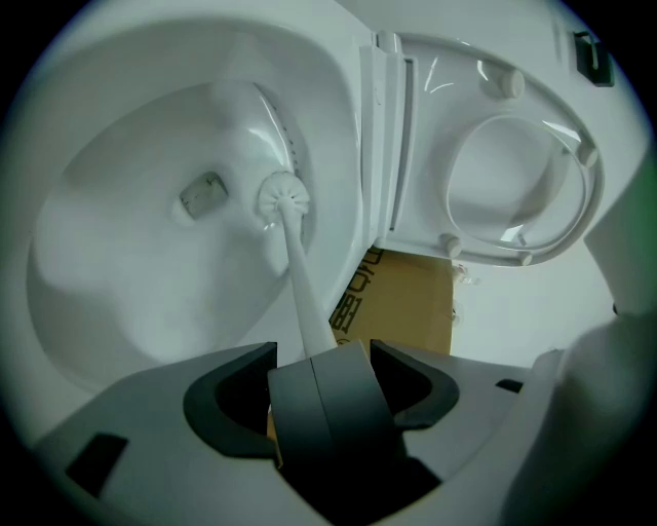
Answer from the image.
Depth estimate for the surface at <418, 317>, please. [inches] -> 10.8 inches.
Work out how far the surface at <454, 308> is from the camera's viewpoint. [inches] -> 13.4 inches.
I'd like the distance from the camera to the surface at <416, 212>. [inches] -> 10.9 inches.
